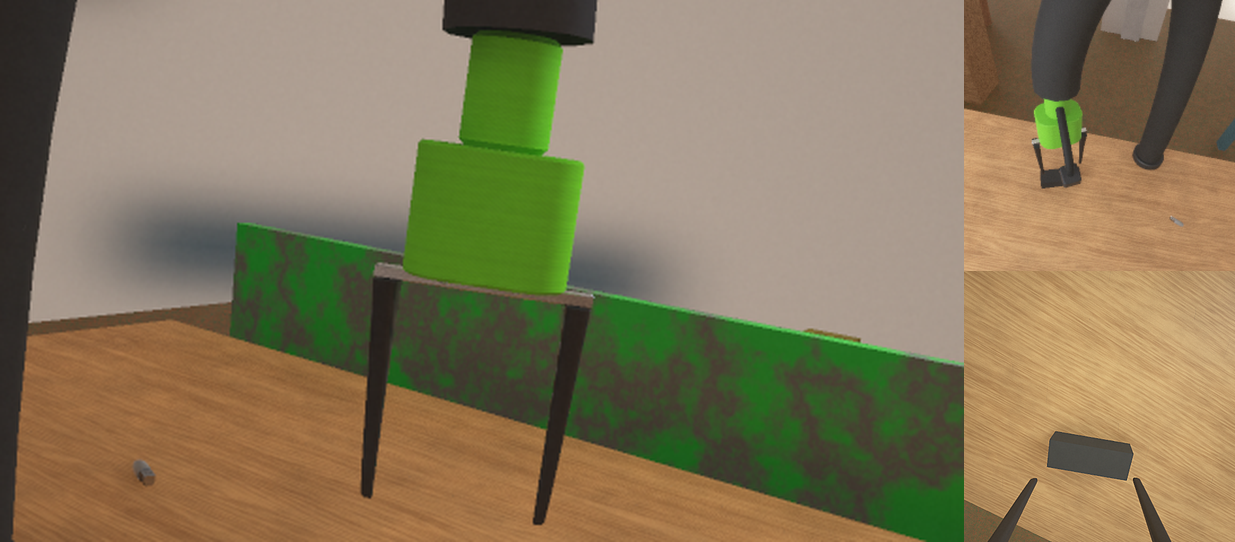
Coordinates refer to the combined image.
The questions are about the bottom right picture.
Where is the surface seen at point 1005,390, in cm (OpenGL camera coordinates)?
(-11.8, 2.0, -19.7)

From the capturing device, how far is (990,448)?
217 millimetres

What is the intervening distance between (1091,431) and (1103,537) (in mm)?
182

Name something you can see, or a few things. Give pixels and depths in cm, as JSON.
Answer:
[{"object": "block", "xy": [1090, 456], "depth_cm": 19.0}]

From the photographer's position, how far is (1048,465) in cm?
19.4

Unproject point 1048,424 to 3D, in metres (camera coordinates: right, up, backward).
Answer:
(-0.067, -0.023, -0.207)

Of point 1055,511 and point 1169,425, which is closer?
point 1169,425

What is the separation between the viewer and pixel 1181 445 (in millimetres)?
213

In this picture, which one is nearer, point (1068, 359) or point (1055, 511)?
point (1068, 359)

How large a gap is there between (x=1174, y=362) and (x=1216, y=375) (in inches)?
2.00

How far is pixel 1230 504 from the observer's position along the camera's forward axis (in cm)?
23.6

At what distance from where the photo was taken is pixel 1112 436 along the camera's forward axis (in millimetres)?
211

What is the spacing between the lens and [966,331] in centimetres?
17.9

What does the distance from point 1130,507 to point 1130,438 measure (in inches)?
4.34

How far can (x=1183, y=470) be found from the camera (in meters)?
0.222

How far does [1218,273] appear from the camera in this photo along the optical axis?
0.542 ft

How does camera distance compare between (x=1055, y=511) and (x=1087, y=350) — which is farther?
(x=1055, y=511)

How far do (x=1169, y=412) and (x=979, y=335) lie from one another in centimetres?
24.4
